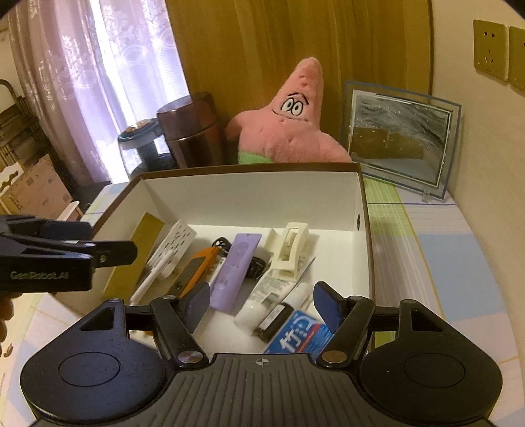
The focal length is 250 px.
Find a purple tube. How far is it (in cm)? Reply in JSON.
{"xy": [232, 273], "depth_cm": 29.7}
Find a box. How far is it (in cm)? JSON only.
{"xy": [219, 200], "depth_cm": 36.9}
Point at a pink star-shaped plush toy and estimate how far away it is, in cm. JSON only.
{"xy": [283, 131], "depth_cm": 36.1}
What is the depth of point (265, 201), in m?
0.349
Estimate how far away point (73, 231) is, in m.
0.169
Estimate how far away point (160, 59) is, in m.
1.034
